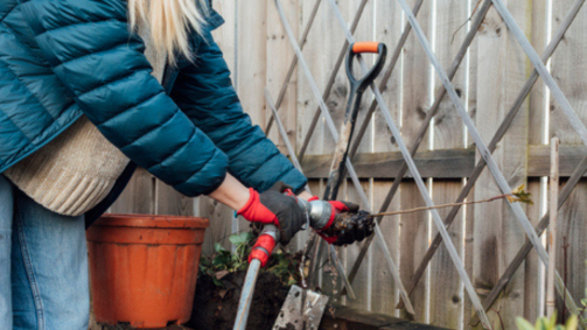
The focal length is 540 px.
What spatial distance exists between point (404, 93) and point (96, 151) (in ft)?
4.47

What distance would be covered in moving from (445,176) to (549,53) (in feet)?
2.04

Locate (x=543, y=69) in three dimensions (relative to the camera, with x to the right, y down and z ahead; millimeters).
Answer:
(782, -300, 1625)

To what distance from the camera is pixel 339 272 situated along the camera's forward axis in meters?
2.56

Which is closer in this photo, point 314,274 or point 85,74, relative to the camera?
point 85,74

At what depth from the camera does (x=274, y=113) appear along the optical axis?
2819 millimetres

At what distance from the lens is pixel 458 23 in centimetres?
208

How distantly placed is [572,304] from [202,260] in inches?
65.6

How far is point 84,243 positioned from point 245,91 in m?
1.49

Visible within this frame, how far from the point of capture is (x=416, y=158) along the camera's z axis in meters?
2.19

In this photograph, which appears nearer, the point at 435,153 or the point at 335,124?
the point at 435,153

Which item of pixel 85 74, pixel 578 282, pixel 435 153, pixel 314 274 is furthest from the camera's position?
pixel 314 274

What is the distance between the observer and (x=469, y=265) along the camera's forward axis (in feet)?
6.58

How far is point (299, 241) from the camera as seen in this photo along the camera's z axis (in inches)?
108

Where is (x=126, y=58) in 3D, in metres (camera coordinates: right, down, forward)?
(-0.36, -0.23, 1.19)

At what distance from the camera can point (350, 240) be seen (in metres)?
1.57

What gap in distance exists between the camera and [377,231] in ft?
7.53

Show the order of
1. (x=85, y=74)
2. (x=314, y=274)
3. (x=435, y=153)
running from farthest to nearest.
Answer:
1. (x=314, y=274)
2. (x=435, y=153)
3. (x=85, y=74)

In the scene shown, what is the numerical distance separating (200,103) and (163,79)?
0.25m

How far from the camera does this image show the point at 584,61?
66.5 inches

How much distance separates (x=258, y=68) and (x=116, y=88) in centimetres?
184

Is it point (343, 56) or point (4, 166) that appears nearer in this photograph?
point (4, 166)

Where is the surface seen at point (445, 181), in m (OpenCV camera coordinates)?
(0.61, 0.07, 2.11)
